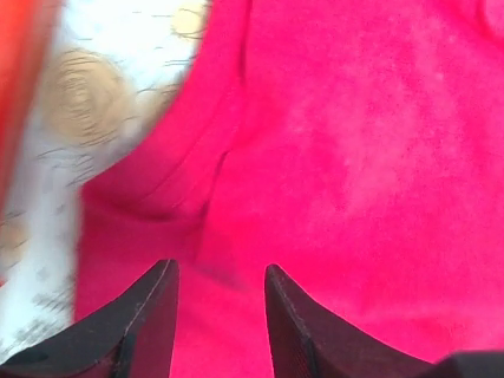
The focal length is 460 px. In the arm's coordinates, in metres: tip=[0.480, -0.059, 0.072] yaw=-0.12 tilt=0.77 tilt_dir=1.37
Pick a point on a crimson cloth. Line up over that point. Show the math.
Crimson cloth: at (385, 129)
Where the gripper would land: (209, 246)
Gap right in the picture ~ 0.073 m
Gap up in the picture ~ 0.049 m
Picture right, in the arm's axes = (cos(yaw), sin(yaw)) = (cos(-0.12), sin(-0.12)) = (0.993, -0.120)
Picture up, in the arm's axes = (-sin(yaw), cos(yaw)) = (0.120, 0.993)
Move = gap right * picture right + gap up * picture up = 0.073 * (0.993, -0.120) + 0.049 * (0.120, 0.993) = (0.078, 0.040) m
New position = tip + move = (0.480, -0.059) + (0.078, 0.040) = (0.558, -0.019) m
Distance to move = sqrt(0.078**2 + 0.040**2) = 0.088 m
Lined up already (within 0.02 m)? 0.088 >= 0.02, so no
